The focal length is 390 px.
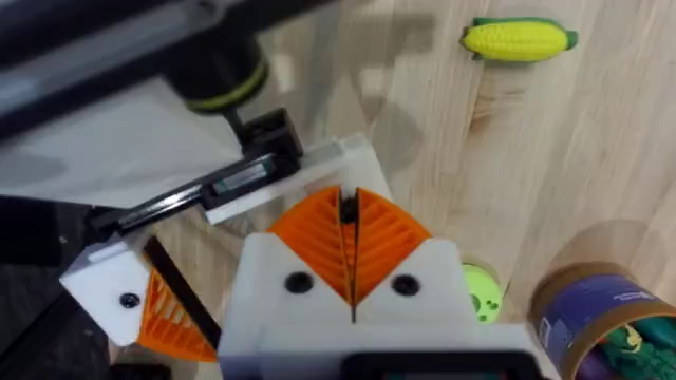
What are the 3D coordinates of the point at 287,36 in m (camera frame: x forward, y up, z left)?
(0.335, 0.128, 0.047)

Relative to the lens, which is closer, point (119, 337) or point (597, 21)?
point (119, 337)

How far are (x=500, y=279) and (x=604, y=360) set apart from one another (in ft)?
0.44

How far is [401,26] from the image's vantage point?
1.109 feet

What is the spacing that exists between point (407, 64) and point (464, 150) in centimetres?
10.2

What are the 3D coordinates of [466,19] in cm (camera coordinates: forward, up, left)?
(33.9, 14.5, -10.8)

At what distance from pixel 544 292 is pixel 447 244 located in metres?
0.35

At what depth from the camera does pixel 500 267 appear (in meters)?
0.43

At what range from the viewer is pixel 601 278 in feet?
1.34

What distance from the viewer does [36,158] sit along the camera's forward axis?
0.10 meters

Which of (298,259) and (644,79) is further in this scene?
(644,79)

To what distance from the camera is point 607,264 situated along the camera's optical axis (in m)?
0.44

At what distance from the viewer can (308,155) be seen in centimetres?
18.8

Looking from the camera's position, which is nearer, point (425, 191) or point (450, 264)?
point (450, 264)

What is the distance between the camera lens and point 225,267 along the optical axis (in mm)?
414

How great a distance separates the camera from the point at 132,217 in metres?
0.17

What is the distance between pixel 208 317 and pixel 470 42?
0.965 ft

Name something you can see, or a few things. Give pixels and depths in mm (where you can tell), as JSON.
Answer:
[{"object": "blue-purple band", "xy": [588, 315]}, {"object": "green holed disc", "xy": [481, 292], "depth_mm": 419}]
